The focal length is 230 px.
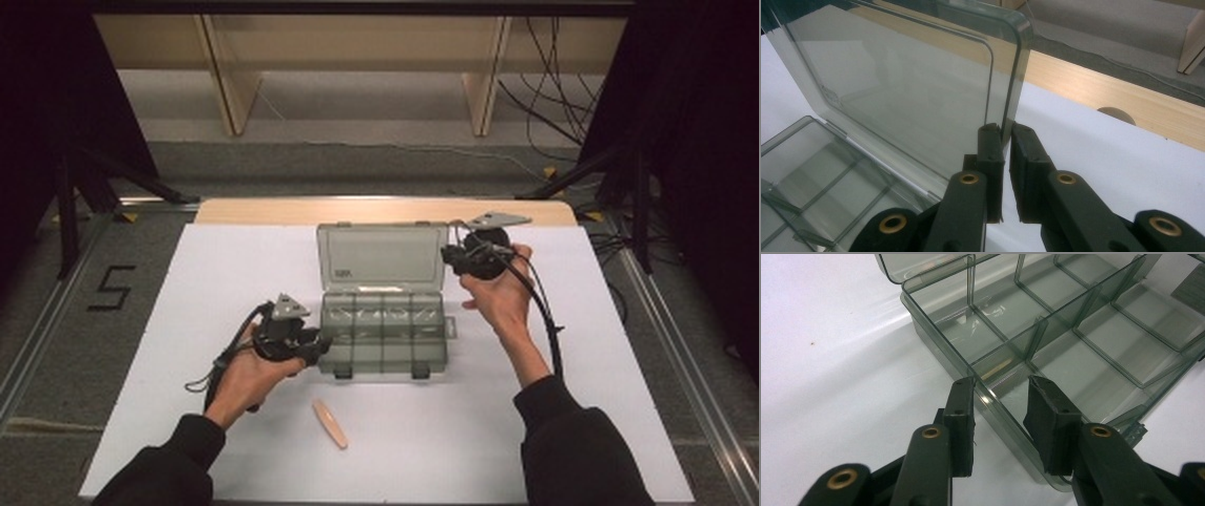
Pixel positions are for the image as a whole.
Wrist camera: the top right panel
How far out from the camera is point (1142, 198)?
7.76 inches

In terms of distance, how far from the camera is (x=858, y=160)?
0.228 metres

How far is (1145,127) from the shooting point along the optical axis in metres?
0.268

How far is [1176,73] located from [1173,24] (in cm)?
55.7

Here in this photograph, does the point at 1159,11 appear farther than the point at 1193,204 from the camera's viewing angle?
Yes

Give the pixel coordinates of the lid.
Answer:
(918, 90)

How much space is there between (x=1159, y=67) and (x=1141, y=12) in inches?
25.34

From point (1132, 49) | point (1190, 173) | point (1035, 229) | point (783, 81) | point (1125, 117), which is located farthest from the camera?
point (1132, 49)

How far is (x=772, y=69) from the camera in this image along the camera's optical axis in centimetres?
32.2

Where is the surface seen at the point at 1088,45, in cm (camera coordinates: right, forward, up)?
(66.8, 143.3, 50.7)

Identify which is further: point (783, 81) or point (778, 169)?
point (783, 81)

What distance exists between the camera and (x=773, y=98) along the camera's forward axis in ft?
0.946

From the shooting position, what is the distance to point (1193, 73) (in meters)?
1.236

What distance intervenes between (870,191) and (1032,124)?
0.574 ft

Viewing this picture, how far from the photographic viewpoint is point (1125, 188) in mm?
203

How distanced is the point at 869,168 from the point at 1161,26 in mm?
2004

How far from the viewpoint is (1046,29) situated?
1.552 metres

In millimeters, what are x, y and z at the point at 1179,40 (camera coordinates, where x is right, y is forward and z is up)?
(1245, 1433, 541)
